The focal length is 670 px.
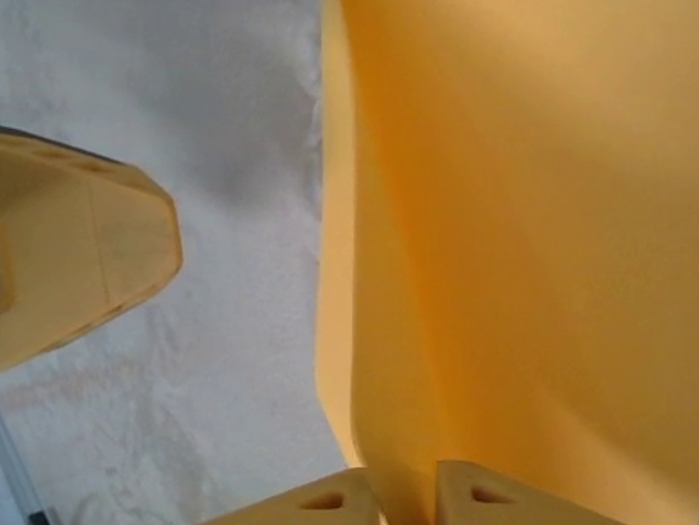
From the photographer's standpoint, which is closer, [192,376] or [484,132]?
[484,132]

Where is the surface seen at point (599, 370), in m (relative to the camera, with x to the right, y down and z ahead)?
(0.040, 0.017, 0.103)

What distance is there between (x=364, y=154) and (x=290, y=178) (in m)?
0.035

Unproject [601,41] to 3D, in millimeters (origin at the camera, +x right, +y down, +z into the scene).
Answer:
(37, -32, 95)

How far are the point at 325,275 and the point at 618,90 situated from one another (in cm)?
8.6

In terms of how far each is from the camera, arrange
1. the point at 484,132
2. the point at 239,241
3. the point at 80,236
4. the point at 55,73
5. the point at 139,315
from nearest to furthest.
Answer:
the point at 484,132
the point at 80,236
the point at 239,241
the point at 139,315
the point at 55,73

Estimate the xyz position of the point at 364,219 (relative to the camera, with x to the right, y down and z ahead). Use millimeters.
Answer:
(3, -9, 142)

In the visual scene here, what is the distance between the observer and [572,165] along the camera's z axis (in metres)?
0.101

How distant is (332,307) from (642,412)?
0.080 meters

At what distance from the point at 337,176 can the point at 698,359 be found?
3.40 inches

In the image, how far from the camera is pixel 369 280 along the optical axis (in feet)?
0.458

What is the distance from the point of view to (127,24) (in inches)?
9.67

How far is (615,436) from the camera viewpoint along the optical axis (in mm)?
102

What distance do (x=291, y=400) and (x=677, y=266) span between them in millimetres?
120

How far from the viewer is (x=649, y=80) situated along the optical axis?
0.294 feet

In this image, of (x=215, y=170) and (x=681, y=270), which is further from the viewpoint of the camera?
(x=215, y=170)

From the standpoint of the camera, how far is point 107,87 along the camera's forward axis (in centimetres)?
27.3

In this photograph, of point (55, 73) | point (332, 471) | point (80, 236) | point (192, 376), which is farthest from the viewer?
point (55, 73)

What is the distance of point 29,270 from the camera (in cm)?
15.7

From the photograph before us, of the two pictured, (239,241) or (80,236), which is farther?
(239,241)

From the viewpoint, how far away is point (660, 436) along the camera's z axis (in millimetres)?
96

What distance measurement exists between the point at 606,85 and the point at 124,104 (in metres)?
0.208

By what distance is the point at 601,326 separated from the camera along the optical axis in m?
0.102
